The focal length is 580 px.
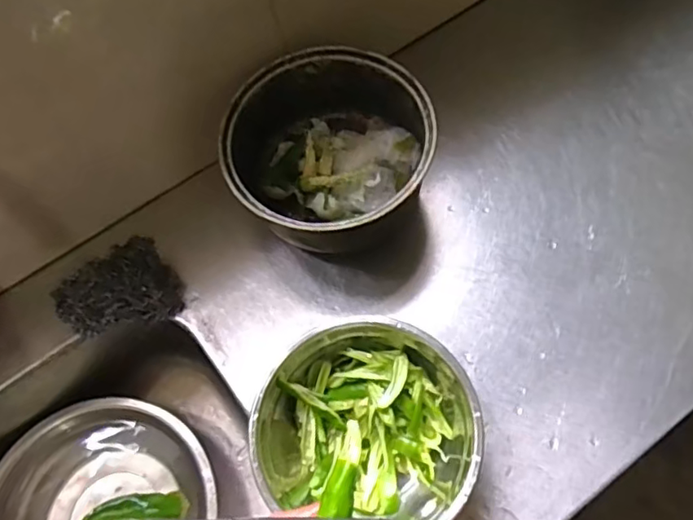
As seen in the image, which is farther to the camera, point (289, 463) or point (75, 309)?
point (75, 309)

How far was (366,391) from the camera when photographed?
1.754 ft

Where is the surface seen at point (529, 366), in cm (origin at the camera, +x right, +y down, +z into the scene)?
(18.3, 10.6, 57.2)

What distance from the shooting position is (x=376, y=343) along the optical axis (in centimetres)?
56.1

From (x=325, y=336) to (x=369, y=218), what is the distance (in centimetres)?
11.7

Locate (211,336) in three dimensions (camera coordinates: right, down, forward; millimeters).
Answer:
(-143, 81, 615)

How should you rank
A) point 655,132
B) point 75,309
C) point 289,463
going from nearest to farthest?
point 289,463, point 75,309, point 655,132

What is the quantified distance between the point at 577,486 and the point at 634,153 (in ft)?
1.239

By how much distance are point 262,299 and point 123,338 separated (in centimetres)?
24.7

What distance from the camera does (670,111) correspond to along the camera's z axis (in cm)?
68.4

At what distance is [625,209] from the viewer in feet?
2.081

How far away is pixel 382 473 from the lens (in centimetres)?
52.1

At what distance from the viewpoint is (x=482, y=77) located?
0.813 m

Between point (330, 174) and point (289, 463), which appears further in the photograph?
point (330, 174)

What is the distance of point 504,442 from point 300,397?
0.199 metres

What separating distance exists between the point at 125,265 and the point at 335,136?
0.280 m

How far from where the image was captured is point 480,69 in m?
0.813

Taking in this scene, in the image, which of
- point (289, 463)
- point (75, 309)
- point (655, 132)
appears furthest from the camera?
point (655, 132)

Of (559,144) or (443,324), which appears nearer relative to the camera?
(443,324)

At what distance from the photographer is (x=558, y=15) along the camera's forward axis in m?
0.786

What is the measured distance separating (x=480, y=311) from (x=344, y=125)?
10.88 inches

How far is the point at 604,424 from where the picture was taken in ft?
1.793

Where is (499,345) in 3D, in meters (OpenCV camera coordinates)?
(0.155, 0.087, 0.580)
